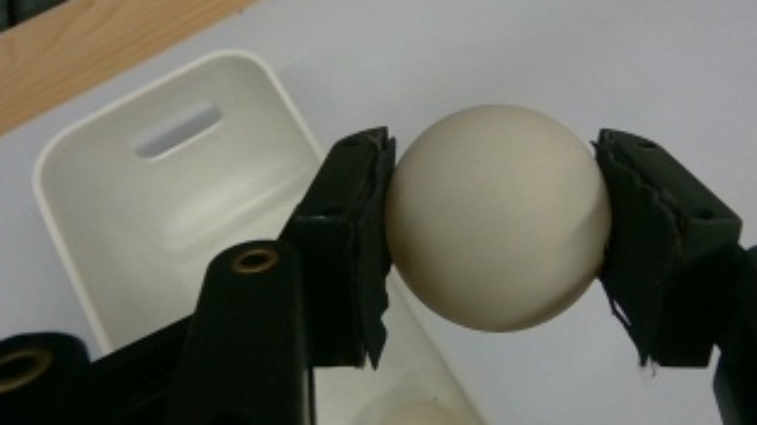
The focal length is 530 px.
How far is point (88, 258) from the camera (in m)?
0.198
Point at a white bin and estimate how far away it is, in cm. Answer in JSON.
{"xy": [112, 217], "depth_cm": 23.7}
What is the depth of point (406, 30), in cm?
33.6
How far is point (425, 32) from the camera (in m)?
0.336
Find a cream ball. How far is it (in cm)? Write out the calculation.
Location: (496, 217)
Opposite edges: (386, 218), (610, 218)
Size in pixels = 610 - 386 = 224 px
Physical size ~ 3.9 cm
Distance from the camera = focal length * physical size / size in pixels = 530 * 3.9 / 224 = 9.2 cm
